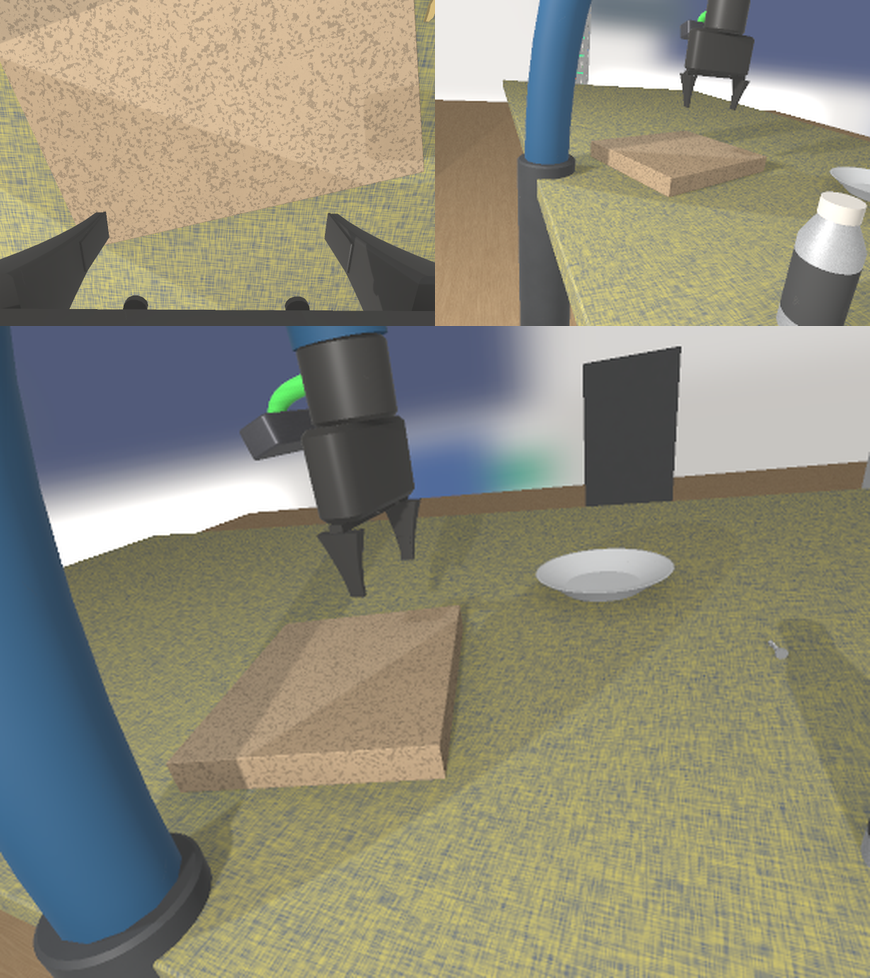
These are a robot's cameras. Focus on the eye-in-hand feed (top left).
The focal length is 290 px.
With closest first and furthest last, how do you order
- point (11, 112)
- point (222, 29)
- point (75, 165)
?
point (222, 29) → point (75, 165) → point (11, 112)

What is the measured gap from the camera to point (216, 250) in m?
0.259

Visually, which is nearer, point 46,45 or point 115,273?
point 46,45

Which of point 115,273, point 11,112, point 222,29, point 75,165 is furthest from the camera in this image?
point 115,273

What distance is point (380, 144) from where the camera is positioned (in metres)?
0.196

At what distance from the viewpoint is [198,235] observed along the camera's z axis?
25.5 cm

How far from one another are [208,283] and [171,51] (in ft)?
0.672

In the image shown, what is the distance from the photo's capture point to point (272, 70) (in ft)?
0.600

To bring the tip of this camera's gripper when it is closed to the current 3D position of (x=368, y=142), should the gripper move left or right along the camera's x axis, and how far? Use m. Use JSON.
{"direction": "right", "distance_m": 0.103}

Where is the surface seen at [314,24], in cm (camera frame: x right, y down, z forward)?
(5.9, -8.4, 17.4)

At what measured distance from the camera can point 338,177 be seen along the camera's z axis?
20.4 cm

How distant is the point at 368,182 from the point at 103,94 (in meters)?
0.192

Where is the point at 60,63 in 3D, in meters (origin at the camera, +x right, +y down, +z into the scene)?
(-0.100, -0.063, 0.185)

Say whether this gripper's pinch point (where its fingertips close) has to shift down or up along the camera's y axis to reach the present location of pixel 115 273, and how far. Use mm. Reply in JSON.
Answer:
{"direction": "down", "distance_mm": 78}

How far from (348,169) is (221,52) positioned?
0.118 metres

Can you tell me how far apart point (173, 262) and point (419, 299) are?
22.4 cm

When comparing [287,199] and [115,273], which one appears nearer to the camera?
[287,199]

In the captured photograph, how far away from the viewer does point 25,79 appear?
0.188 meters

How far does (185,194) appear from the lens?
21.0cm

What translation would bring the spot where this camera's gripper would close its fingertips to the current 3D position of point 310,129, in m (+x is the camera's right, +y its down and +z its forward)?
(0.063, -0.048, 0.075)

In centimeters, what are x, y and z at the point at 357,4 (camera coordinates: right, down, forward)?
(8.3, -9.4, 17.1)

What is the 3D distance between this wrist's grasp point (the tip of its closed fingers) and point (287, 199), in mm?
104

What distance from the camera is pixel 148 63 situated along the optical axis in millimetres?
183

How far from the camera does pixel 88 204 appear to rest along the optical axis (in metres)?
0.214

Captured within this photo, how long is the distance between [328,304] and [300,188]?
0.143 metres
